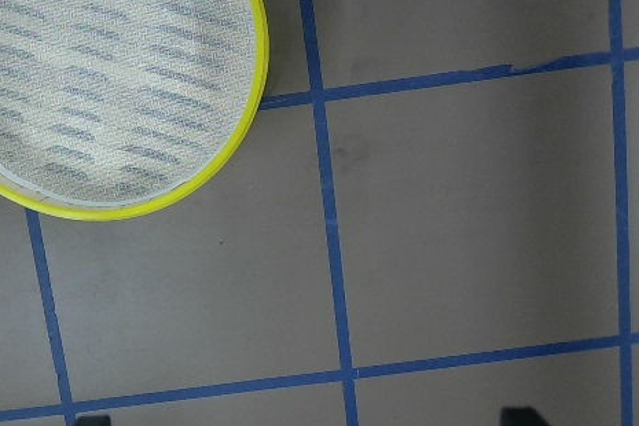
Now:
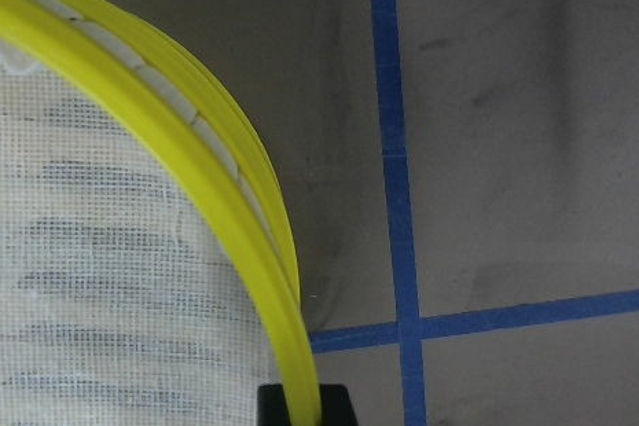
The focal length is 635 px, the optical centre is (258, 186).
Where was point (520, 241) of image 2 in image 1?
[376, 45]
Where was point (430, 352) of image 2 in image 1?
[330, 109]
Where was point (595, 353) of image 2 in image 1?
[424, 110]
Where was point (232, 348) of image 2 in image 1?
[209, 43]
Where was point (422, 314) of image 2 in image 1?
[325, 87]
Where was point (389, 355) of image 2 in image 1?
[307, 111]
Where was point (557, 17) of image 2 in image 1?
out of view
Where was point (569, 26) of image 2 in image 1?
out of view
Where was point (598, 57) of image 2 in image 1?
out of view
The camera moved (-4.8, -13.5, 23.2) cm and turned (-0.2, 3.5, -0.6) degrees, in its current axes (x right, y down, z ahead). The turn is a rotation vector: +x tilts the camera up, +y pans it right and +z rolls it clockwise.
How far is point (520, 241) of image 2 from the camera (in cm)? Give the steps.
In image 1: (376, 45)
Lens distortion: small
Corrected for the turn = (376, 45) rotated by (0.2, -3.5, 0.6) degrees = (338, 45)
Disparity in y = 45 - 241 = -196 px
Pixels from centre = 45 - 186 = -141 px
Depth = (focal length * move down - pixels from centre * move ahead) / disparity = (635 * (-13.5) - (-141) * 23.2) / (-196) = (-8572.5 - (-3271.2)) / (-196) = -5301.3 / (-196) = 27.0 cm
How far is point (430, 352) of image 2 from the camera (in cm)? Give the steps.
In image 1: (330, 109)
Lens distortion: small
Corrected for the turn = (330, 109) rotated by (0.2, -3.5, 0.6) degrees = (292, 108)
Disparity in y = 108 - 352 = -244 px
Pixels from centre = 108 - 186 = -78 px
Depth = (focal length * move down - pixels from centre * move ahead) / disparity = (635 * (-13.5) - (-78) * 23.2) / (-244) = (-8572.5 - (-1809.6)) / (-244) = -6762.9 / (-244) = 27.7 cm
